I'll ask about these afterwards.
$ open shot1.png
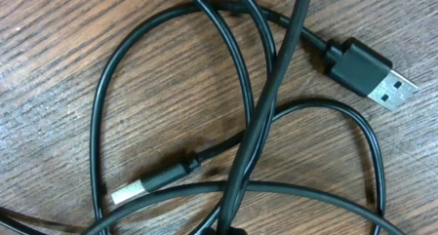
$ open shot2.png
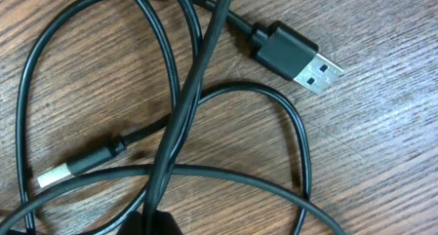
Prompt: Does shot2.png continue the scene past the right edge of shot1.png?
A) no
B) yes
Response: B) yes

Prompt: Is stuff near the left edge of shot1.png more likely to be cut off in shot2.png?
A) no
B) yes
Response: B) yes

